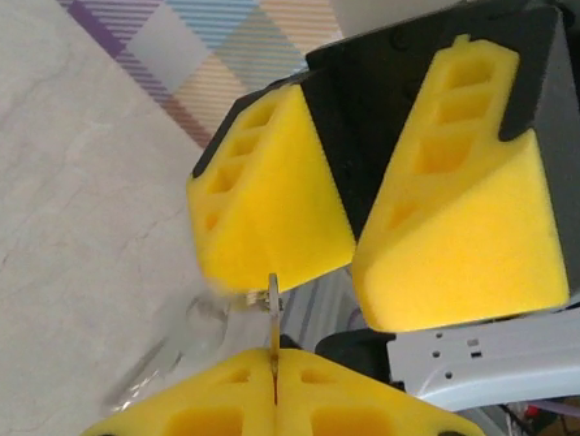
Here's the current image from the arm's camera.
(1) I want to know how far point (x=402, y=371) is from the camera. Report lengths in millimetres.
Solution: The camera is separated from point (x=402, y=371) by 409 millimetres.
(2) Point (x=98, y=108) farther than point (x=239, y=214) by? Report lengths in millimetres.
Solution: Point (x=98, y=108) is farther from the camera than point (x=239, y=214) by 431 millimetres.
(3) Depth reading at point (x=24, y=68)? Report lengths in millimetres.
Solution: The camera is separated from point (x=24, y=68) by 496 millimetres.
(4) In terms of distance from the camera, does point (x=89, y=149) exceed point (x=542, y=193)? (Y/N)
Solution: Y.
